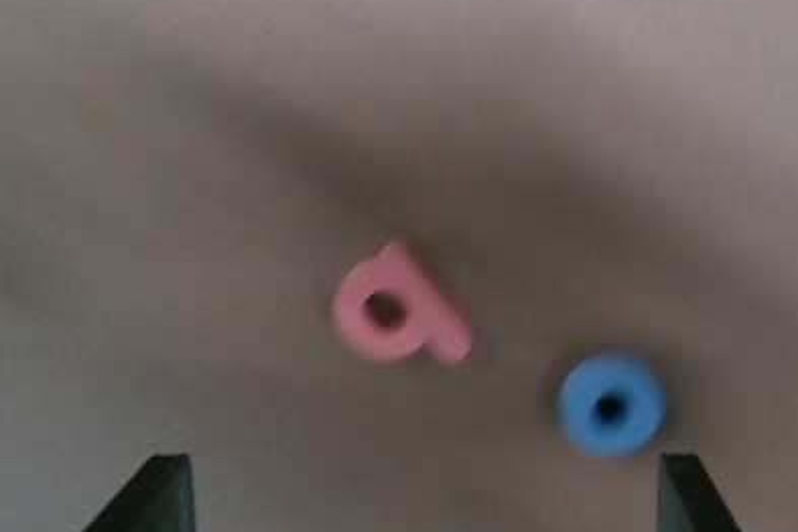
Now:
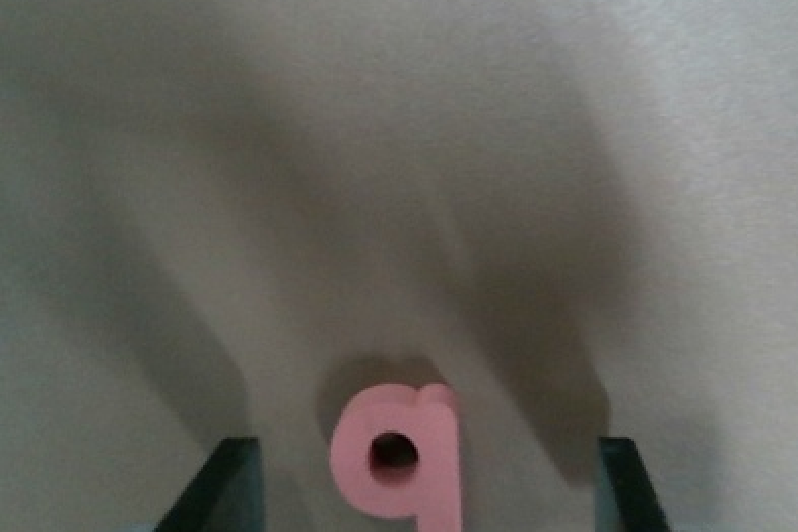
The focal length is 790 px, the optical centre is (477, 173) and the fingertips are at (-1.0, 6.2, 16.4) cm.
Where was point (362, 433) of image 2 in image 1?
[350, 306]
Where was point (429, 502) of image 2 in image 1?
[434, 327]
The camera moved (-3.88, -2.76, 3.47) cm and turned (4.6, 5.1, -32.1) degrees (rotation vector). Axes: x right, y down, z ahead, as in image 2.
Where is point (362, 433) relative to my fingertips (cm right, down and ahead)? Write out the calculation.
In image 1: (350, 306)
Lens distortion: small
With the camera's turn undone = (350, 306) rotated by (-4.6, -5.1, 32.1) degrees = (207, 261)
Disparity in y = 261 - 433 = -172 px
Pixels from centre = 261 - 173 = 88 px
Depth = (focal length * move down - pixels from centre * move ahead) / disparity = (790 * (-2.76) - 88 * 3.47) / (-172) = (-2180.4 - 305.36) / (-172) = -2485.76 / (-172) = 14.5 cm
Right of the camera = (x - centre x) * depth / focal length = (362 - 477) * 14.5 / 790 = -2.1 cm
Down from the camera = (y - centre y) * depth / focal length = (433 - 173) * 14.5 / 790 = 4.8 cm
Offset = (right, down, depth) - fingertips = (-2.1, 4.8, 14.5) - (-1.0, 6.2, 16.4) = (-1.1, -1.4, -1.9) cm
Would closing now pinch that exact spot? maybe
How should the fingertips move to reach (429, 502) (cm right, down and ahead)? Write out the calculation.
In image 1: (434, 327)
Lens distortion: small
With the camera's turn undone = (434, 327) rotated by (-4.6, -5.1, 32.1) degrees = (270, 325)
Disparity in y = 325 - 502 = -177 px
Pixels from centre = 325 - 173 = 152 px
Depth = (focal length * move down - pixels from centre * move ahead) / disparity = (790 * (-2.76) - 152 * 3.47) / (-177) = (-2180.4 - 527.44) / (-177) = -2707.84 / (-177) = 15.3 cm
Right of the camera = (x - centre x) * depth / focal length = (429 - 477) * 15.3 / 790 = -0.9 cm
Down from the camera = (y - centre y) * depth / focal length = (502 - 173) * 15.3 / 790 = 6.4 cm
Offset = (right, down, depth) - fingertips = (-0.9, 6.4, 15.3) - (-1.0, 6.2, 16.4) = (0.1, 0.2, -1.1) cm
Would closing now pinch that exact spot? yes
